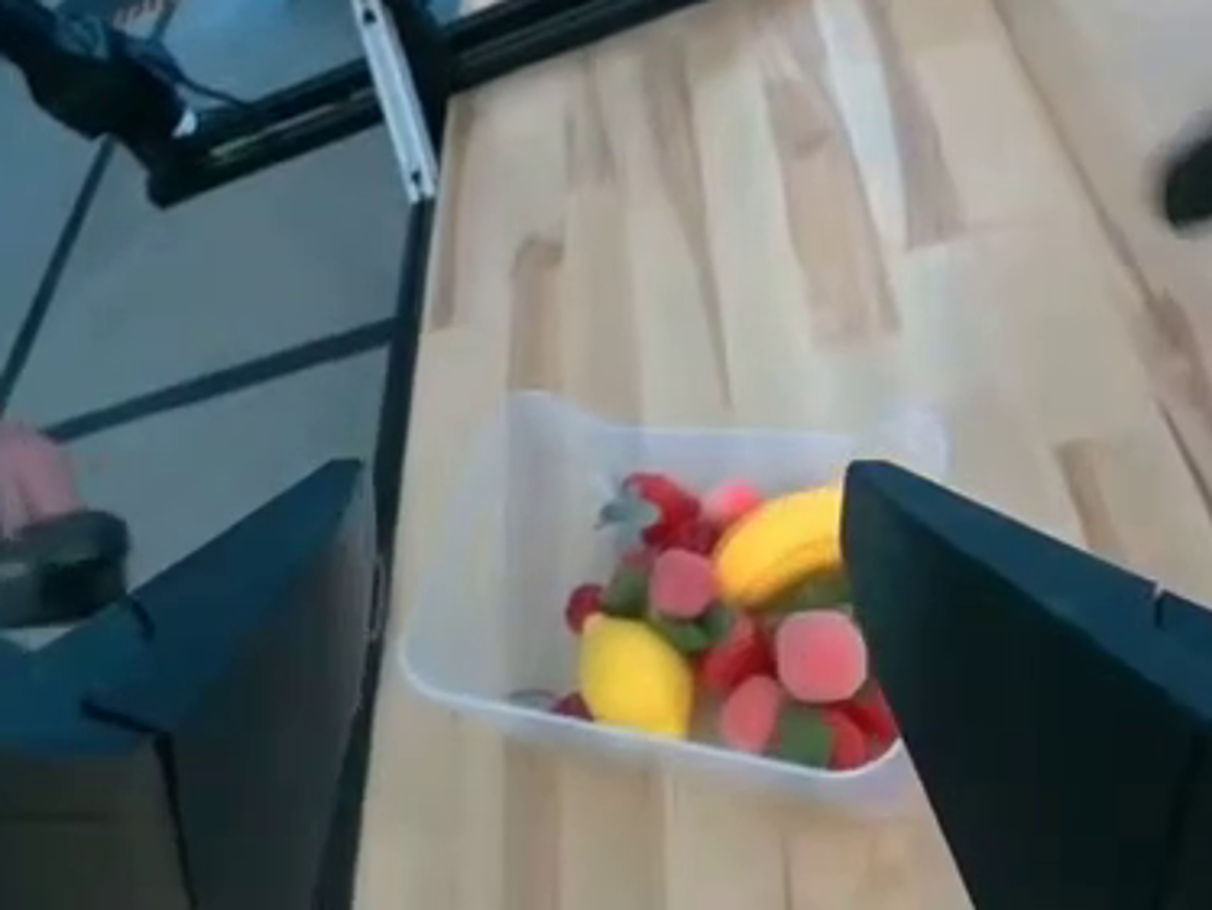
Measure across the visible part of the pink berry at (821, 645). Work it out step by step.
Physical size ≈ 3.2 cm
Edge pixels: (821, 610), (821, 701)
Size in pixels = 701 − 610 = 91 px
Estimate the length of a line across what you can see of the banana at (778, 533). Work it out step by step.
Physical size ≈ 3.2 cm
Edge pixels: (765, 505), (800, 578)
Size in pixels = √((800 − 765)² + (578 − 505)²) = 81 px
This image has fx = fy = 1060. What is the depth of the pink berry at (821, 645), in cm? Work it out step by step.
Depth = focal length × physical size ÷ size in pixels = 1060 × 3.2 ÷ 91 = 37.3 cm
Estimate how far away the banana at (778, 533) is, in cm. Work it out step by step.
Depth = focal length × physical size ÷ size in pixels = 1060 × 3.2 ÷ 81 = 41.9 cm
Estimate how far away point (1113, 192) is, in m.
0.499
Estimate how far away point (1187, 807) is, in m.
0.061
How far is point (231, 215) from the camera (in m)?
2.542
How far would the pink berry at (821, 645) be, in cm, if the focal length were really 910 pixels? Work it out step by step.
Depth = focal length × physical size ÷ size in pixels = 910 × 3.2 ÷ 91 = 32.0 cm
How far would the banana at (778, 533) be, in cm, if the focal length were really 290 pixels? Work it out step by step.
Depth = focal length × physical size ÷ size in pixels = 290 × 3.2 ÷ 81 = 11.5 cm
